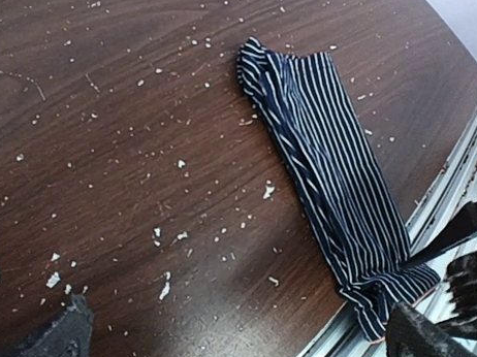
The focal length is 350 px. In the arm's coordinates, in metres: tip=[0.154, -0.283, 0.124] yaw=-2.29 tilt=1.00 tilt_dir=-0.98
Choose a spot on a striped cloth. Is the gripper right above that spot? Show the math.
Striped cloth: at (298, 94)
Spot straight below the gripper: (169, 323)
Gap right in the image ≈ 0.092 m
Gap up in the image ≈ 0.183 m
Image right, in the arm's axes = (cos(yaw), sin(yaw)) = (cos(-2.29), sin(-2.29)) = (-0.659, -0.752)
Image up, in the arm's axes = (-sin(yaw), cos(yaw)) = (0.752, -0.659)
Move = gap right · image right + gap up · image up = 0.092 · (-0.659, -0.752) + 0.183 · (0.752, -0.659) = (0.077, -0.190) m
New position = tip + move = (0.154, -0.283) + (0.077, -0.190) = (0.231, -0.473) m
Length of the move = √(0.077² + (-0.190)²) = 0.205 m
Lined up (within 0.02 m)? 0.205 ≥ 0.02, so no
